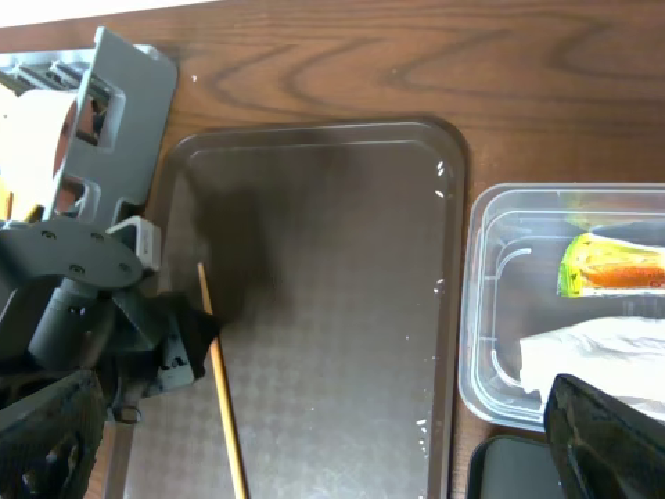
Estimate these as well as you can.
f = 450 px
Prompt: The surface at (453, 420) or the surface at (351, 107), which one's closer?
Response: surface at (453, 420)

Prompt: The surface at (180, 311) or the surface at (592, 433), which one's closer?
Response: surface at (592, 433)

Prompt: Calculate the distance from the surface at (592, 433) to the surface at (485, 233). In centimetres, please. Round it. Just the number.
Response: 28

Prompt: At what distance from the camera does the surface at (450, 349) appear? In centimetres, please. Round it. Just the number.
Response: 34

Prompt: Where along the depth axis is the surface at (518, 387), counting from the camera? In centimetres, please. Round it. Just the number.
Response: 32

